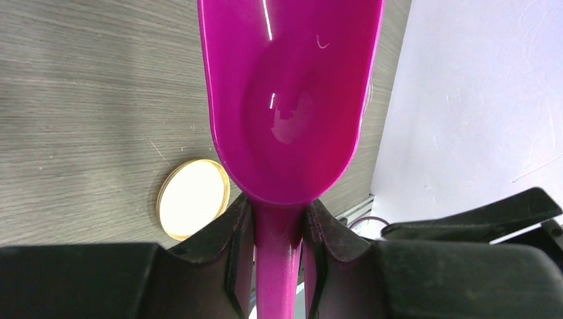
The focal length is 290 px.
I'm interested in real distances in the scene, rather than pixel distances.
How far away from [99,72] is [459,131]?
0.761 m

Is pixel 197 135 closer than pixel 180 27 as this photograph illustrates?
No

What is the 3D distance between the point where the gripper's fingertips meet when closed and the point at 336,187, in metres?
0.471

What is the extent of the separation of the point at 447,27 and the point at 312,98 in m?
0.769

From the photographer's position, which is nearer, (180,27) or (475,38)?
(180,27)

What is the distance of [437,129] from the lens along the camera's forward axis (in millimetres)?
733

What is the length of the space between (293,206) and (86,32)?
0.184 meters

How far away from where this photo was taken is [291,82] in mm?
106

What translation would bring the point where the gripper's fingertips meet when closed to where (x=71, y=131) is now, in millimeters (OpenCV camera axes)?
(-142, -38, 46)

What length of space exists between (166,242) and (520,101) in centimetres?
76.5

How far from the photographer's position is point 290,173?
11.6 centimetres

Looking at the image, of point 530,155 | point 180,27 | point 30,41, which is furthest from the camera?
point 530,155

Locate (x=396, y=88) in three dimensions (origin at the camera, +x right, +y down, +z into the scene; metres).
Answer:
(0.313, -0.199, 0.775)

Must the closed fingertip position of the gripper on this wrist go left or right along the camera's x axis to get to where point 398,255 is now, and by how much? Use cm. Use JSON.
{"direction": "right", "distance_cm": 1.6}

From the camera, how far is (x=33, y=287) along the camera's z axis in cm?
3.1

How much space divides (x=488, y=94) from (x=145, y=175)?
0.751m

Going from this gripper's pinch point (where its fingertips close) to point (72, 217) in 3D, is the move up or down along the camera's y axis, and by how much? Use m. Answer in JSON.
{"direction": "down", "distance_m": 0.024}

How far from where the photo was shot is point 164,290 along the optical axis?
0.040 m

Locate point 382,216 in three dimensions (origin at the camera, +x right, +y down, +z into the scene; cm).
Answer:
(29.9, 16.5, 84.8)

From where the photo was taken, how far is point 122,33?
206mm

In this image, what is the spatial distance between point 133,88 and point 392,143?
0.720 m

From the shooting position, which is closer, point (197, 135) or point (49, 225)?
point (49, 225)

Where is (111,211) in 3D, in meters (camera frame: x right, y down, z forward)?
(-0.138, 0.041, 0.231)

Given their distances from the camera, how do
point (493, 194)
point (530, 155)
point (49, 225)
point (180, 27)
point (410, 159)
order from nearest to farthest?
1. point (49, 225)
2. point (180, 27)
3. point (530, 155)
4. point (493, 194)
5. point (410, 159)

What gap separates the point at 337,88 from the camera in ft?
0.339

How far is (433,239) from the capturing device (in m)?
0.202

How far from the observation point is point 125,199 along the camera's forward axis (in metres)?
0.239
